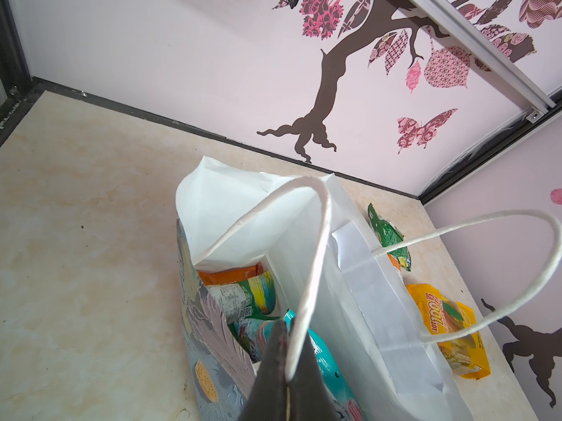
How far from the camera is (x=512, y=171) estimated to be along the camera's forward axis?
0.719 meters

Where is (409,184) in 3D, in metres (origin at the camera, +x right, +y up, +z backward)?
(0.499, 0.097, -0.899)

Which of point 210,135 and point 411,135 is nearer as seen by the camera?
point 210,135

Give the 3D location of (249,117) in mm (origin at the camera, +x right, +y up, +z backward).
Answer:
(-78, 218, -582)

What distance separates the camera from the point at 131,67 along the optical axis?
1.504ft

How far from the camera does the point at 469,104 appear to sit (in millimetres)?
650

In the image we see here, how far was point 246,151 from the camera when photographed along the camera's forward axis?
596mm

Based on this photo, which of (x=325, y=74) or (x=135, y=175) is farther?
(x=325, y=74)

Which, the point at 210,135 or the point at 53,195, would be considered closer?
the point at 53,195

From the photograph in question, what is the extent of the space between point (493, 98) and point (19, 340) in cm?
105.4

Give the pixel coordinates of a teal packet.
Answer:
(328, 360)

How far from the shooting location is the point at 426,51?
51.7 centimetres

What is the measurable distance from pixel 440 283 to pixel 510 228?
287 millimetres

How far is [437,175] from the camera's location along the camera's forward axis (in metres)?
0.888

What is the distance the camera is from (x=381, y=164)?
31.20 inches

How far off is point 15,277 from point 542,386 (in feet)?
3.677

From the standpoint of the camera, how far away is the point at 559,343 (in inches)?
23.82

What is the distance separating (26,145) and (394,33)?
69.3 centimetres
